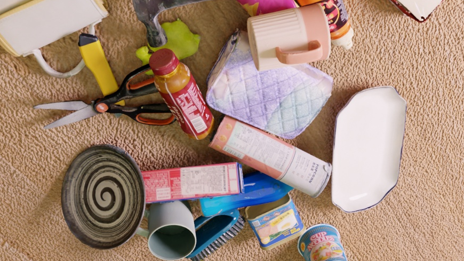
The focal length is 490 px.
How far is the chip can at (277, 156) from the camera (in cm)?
86.9
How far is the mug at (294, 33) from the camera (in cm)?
70.5
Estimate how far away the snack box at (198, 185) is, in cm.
85.7
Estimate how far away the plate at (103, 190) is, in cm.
83.6
